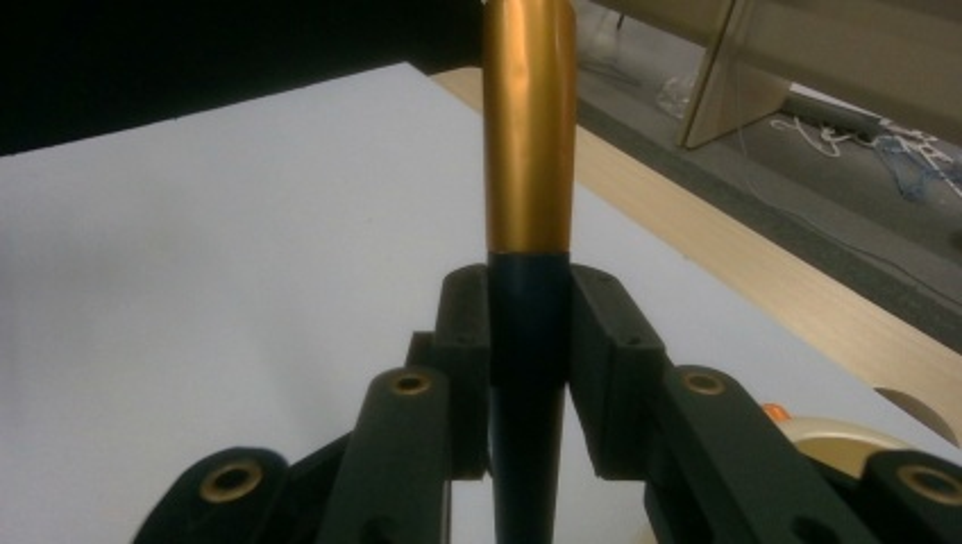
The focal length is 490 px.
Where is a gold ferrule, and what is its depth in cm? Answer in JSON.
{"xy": [529, 26], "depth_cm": 7.9}
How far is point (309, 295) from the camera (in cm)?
31.0
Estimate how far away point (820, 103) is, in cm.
201.0
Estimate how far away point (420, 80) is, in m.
0.53
